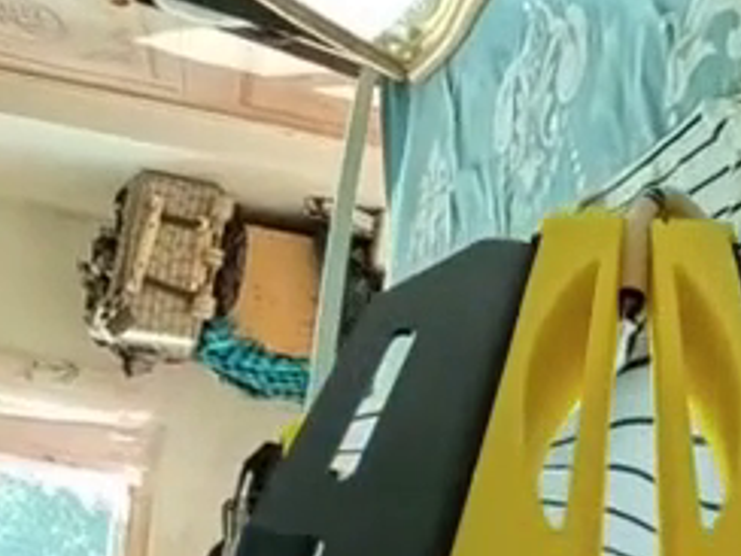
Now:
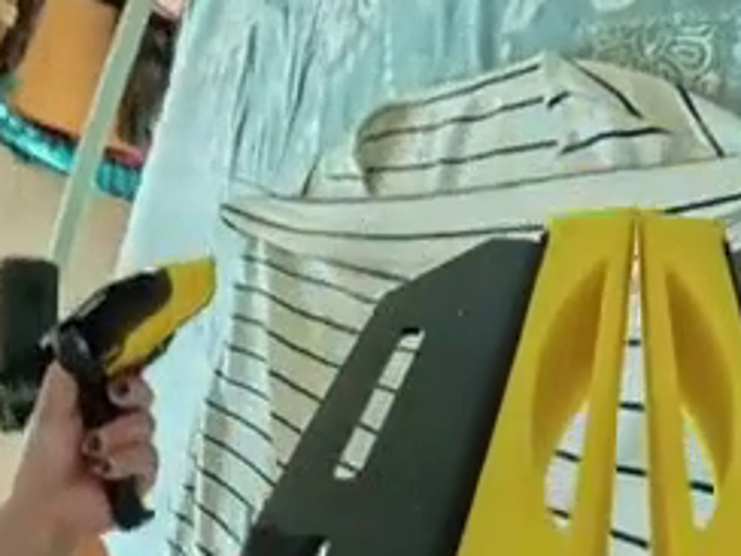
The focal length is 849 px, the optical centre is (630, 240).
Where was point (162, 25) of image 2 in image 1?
[362, 241]
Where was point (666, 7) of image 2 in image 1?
out of view
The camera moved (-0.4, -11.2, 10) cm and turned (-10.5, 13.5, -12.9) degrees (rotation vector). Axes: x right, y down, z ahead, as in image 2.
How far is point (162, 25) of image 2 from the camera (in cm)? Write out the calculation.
In image 1: (362, 241)
Lens distortion: too large to triangulate
Depth ≈ 296.2 cm
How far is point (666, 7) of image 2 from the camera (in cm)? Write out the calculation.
In image 1: out of view, so can't triangulate
Depth ≈ 49.0 cm
